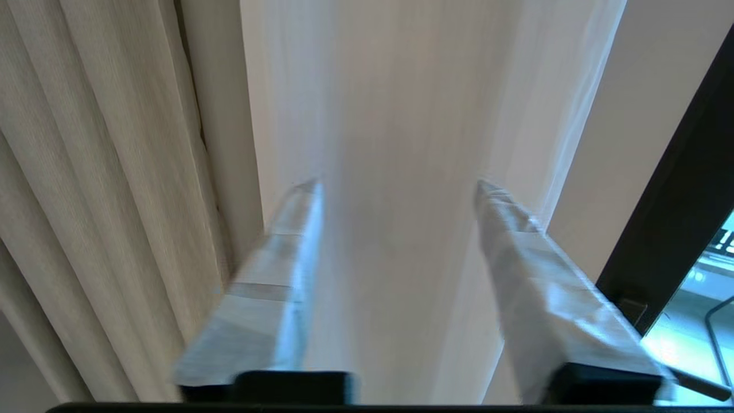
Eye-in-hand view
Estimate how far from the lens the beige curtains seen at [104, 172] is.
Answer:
approx. 0.326 m
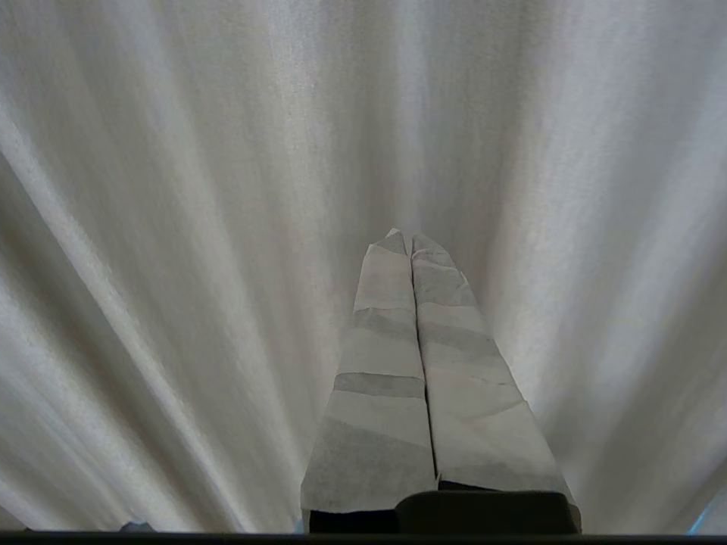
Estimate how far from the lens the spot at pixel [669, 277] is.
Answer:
approx. 0.194 m
